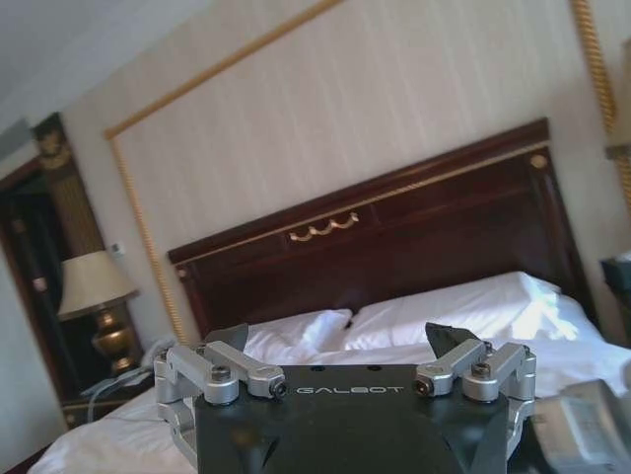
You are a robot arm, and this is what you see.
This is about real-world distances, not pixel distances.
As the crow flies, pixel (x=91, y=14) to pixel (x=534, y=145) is 227.8 centimetres.
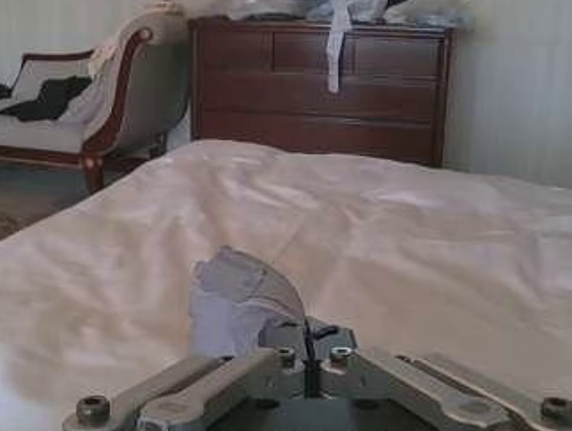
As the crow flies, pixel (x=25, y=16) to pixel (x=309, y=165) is 297.7 centimetres.
